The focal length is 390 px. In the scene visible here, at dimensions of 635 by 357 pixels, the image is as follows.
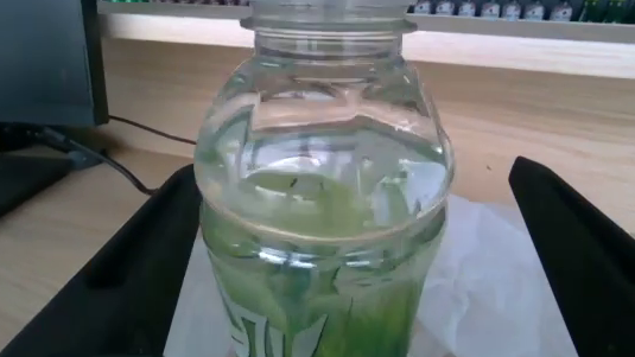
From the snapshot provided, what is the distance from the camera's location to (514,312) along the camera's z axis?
208mm

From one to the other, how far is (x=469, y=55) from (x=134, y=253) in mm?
222

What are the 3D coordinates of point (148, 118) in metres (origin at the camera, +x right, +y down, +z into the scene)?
(-0.200, -0.071, 0.471)

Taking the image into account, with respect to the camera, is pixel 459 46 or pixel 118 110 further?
pixel 118 110

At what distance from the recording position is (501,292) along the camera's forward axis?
8.44 inches

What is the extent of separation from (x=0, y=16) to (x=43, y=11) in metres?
0.04

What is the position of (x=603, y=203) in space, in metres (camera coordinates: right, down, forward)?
(0.262, 0.023, 0.346)

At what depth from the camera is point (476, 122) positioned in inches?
13.83

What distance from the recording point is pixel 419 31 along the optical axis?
24.0cm

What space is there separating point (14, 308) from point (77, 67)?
0.18 meters

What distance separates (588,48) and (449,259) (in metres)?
0.14

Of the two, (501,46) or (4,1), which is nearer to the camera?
(501,46)

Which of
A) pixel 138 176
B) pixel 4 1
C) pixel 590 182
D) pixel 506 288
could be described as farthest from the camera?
pixel 138 176

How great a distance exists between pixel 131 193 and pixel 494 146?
0.37 meters

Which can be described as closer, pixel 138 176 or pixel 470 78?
pixel 470 78

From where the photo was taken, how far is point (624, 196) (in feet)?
1.10

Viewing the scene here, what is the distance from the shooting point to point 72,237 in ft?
1.15

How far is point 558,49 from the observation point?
219mm

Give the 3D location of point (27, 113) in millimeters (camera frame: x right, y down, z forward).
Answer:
(-218, -49, 302)

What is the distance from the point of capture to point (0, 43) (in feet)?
0.95

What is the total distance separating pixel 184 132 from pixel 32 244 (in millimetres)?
188

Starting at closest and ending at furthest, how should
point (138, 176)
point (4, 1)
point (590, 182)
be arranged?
point (4, 1), point (590, 182), point (138, 176)

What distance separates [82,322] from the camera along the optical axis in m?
0.07
